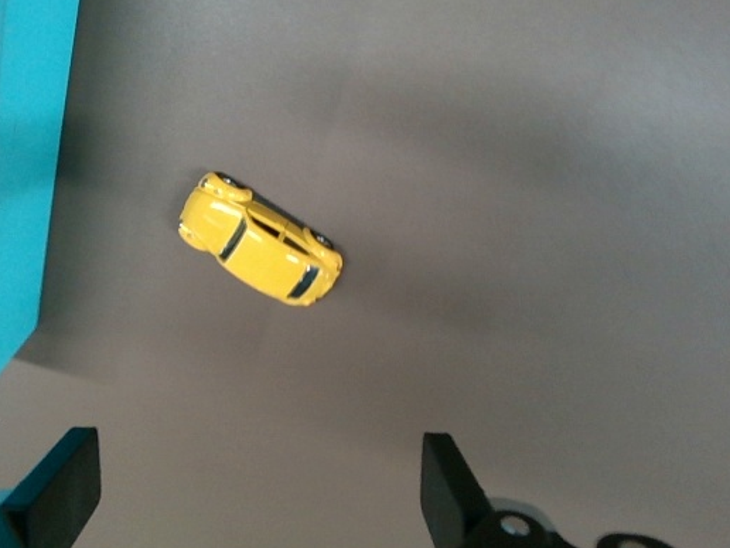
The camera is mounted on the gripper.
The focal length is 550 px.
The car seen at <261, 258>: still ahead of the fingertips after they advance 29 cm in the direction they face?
nope
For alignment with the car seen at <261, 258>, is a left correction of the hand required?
yep
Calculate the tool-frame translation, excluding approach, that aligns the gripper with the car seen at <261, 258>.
left by 1.1 cm, up by 4.6 cm
